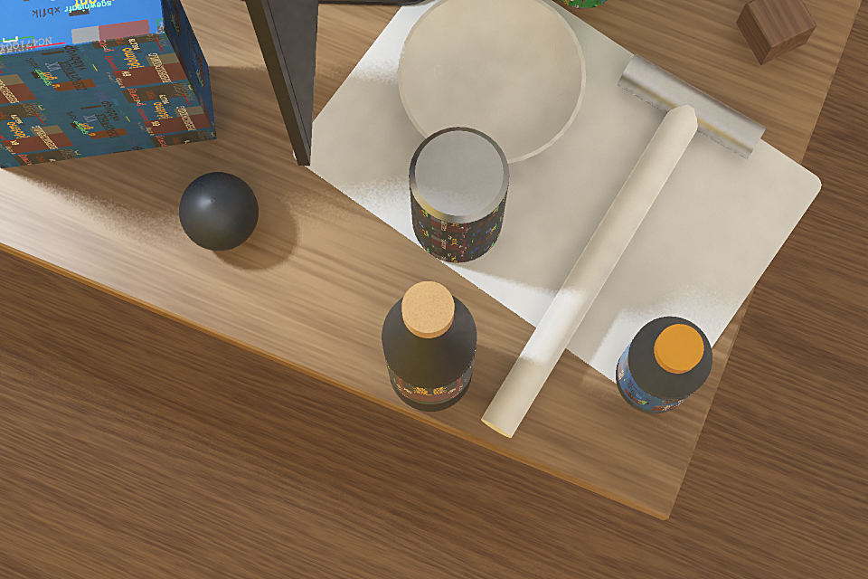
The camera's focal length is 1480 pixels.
sensor-to-ball near (218,211) distance ... 103 centimetres
the bowl near (494,72) to the hammer near (619,224) straight line ... 15 centimetres
relative depth the bowl near (494,72) wrt the bottle near (664,365) ... 16 centimetres
more distant: the point at (659,361) or the point at (131,148) ... the point at (131,148)
sensor-to-hammer near (619,224) distance ... 106 centimetres
depth at the point at (827,104) ... 174 centimetres
distance from camera to the point at (645,187) ... 106 centimetres
camera range to the point at (721,109) ... 108 centimetres
